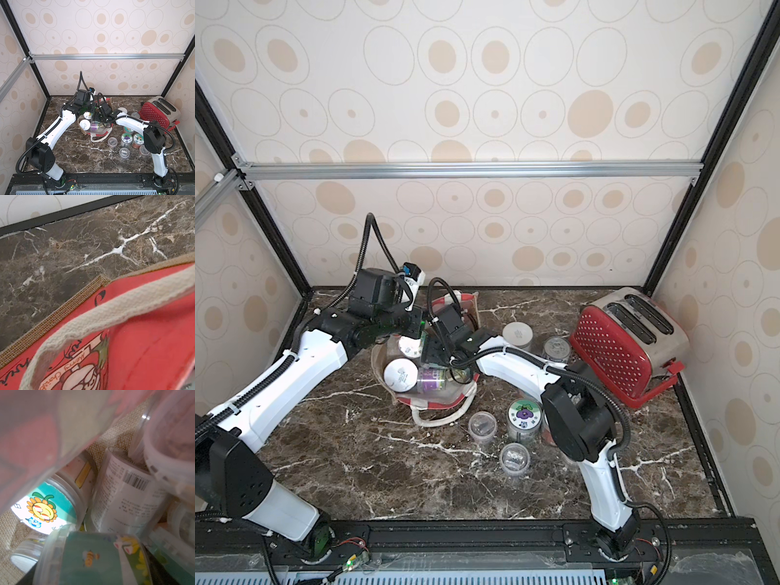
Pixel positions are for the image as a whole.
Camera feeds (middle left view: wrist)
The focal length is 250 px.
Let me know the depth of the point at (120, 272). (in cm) 42.1 centimeters
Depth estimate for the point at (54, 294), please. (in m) 0.397 meters
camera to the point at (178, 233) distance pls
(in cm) 46.8 centimeters
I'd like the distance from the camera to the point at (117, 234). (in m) 0.458 meters
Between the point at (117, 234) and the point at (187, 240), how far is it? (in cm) 13.0 centimeters
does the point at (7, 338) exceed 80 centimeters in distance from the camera No
